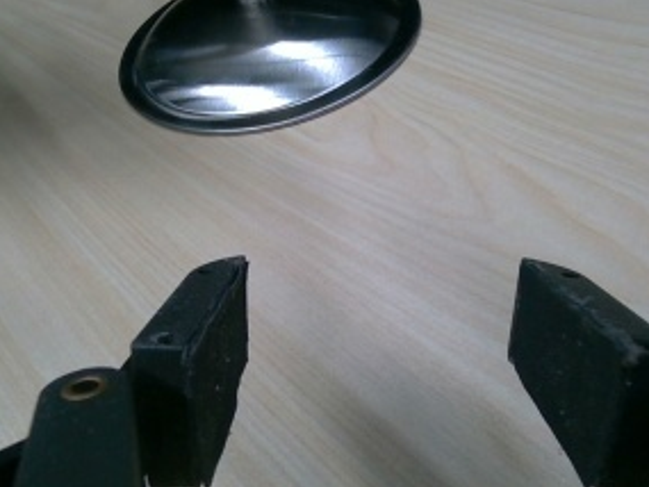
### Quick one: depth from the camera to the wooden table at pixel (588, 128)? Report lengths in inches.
6.8 inches

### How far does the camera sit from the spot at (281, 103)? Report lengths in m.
0.206 meters

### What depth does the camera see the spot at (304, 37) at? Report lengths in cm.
22.7 centimeters

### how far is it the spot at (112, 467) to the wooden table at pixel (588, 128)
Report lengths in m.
0.180 meters

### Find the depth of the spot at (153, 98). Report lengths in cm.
22.2 centimeters

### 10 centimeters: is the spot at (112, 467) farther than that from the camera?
No

